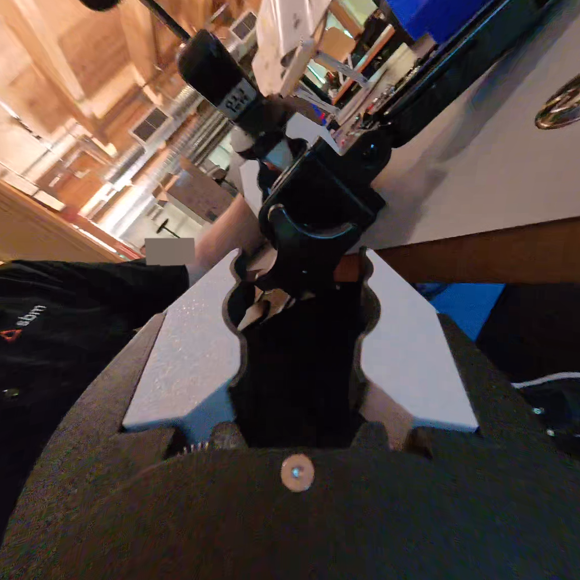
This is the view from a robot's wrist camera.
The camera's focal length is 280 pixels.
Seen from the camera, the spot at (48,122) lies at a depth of 381.6 centimeters.
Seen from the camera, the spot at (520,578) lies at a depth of 4.0 centimeters.
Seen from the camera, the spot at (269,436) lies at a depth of 40.1 centimeters.
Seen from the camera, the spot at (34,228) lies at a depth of 88.6 centimeters.
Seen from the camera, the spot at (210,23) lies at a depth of 468.5 centimeters.
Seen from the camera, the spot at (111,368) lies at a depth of 7.5 centimeters.
